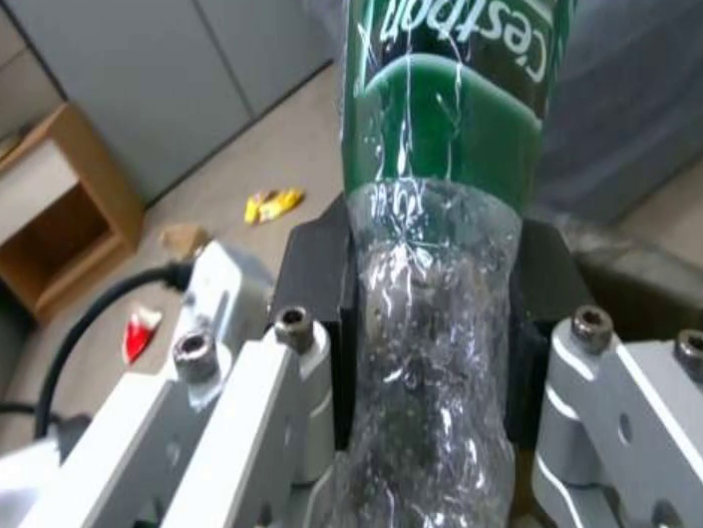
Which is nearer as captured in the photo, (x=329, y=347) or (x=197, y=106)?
(x=329, y=347)

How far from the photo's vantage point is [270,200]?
1.45m

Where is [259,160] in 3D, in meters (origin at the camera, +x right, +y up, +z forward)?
(-0.312, 0.268, 1.702)

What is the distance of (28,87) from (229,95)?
63.2 cm

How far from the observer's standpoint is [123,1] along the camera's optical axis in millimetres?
1600

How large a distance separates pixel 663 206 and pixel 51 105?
5.706 feet

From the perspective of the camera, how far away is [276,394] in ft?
0.25

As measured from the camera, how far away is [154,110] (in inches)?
69.79

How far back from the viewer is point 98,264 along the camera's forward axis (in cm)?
160.0

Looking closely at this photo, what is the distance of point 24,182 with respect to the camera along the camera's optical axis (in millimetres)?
1457

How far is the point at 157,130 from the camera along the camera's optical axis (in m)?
1.80

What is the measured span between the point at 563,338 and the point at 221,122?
6.131 feet

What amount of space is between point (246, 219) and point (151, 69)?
2.011 feet

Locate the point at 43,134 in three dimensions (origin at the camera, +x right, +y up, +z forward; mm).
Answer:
(-841, 268, 1378)

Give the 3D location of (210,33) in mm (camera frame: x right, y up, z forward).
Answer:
(-488, 604, 1718)

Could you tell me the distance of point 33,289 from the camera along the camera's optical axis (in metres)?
1.56

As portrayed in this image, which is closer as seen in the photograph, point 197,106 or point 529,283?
point 529,283

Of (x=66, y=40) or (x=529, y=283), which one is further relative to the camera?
(x=66, y=40)

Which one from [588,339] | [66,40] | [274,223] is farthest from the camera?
[66,40]

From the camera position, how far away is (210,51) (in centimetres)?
174.4

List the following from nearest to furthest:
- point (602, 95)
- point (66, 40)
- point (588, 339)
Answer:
point (588, 339), point (602, 95), point (66, 40)

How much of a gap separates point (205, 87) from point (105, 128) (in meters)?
0.36
